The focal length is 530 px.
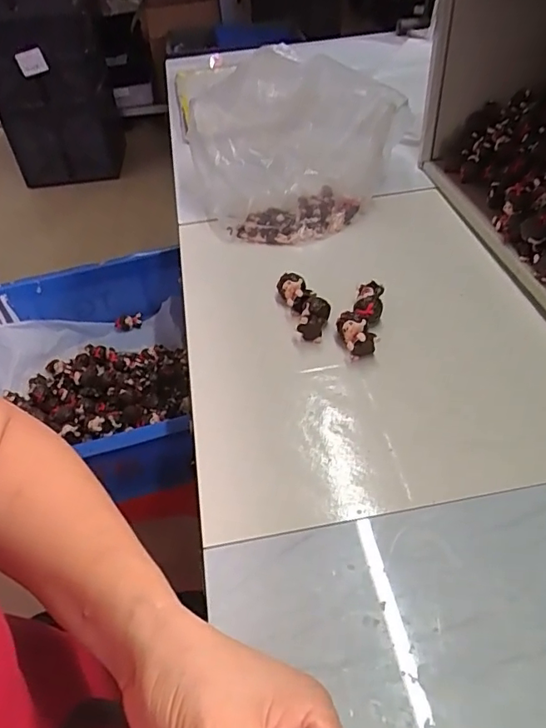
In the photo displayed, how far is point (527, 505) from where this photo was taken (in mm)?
335

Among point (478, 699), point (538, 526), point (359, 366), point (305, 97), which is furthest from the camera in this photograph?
point (305, 97)

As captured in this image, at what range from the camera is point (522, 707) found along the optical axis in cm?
25.8

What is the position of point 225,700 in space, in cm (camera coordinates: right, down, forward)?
(-1.9, 13.2, 20.8)

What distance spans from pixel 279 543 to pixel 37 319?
70.0cm

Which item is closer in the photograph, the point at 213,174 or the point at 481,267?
the point at 481,267

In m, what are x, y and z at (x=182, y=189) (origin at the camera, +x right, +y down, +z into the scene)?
(-0.117, -0.226, 0.689)

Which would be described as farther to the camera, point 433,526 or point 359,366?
point 359,366

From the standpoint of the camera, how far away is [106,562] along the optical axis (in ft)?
0.886

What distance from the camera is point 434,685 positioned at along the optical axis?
0.873 feet

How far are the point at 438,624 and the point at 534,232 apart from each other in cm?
35.5

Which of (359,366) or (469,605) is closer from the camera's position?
(469,605)

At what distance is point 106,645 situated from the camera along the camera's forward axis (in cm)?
25.0

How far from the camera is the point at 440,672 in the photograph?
27.0 cm

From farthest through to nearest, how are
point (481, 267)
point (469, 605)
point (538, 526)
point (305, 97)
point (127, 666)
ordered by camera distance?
point (305, 97) > point (481, 267) > point (538, 526) > point (469, 605) > point (127, 666)

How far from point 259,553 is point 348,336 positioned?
19.3 cm

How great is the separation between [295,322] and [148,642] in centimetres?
30.5

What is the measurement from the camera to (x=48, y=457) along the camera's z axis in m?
0.332

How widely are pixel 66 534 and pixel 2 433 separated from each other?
0.296ft

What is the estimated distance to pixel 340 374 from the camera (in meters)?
0.438

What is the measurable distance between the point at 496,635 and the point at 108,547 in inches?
8.31

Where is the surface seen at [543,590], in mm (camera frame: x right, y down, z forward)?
(152, 127, 298)

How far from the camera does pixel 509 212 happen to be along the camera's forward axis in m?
0.527
